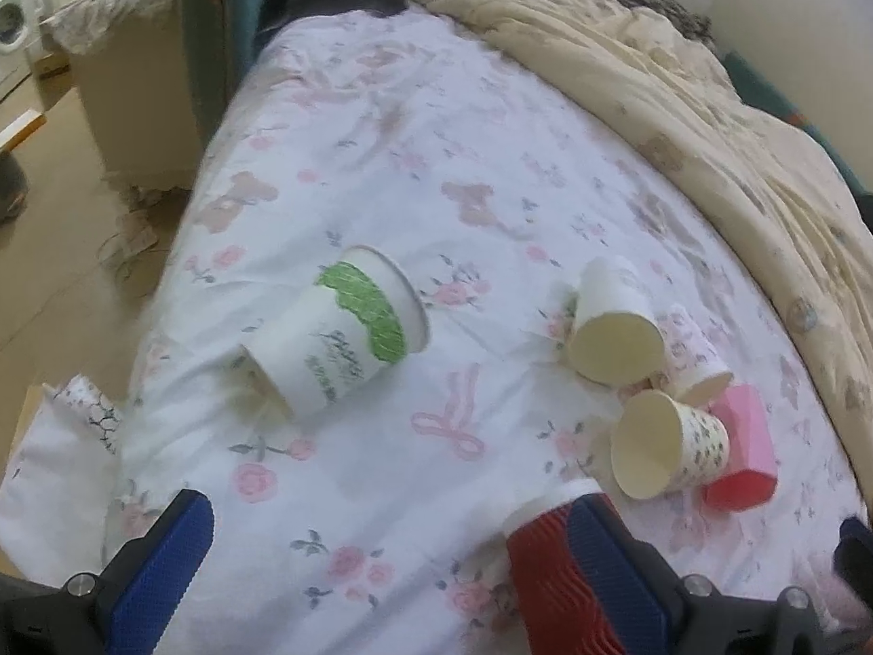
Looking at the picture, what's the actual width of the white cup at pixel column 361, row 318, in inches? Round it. 2 in
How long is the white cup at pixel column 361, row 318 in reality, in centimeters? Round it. 8 cm
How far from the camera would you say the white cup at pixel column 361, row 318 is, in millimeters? 197 mm
